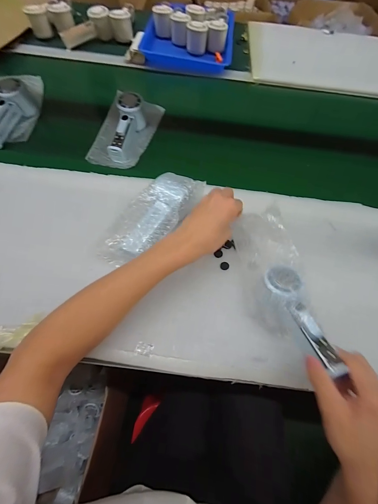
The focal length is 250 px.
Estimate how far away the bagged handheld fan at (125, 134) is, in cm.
53.6
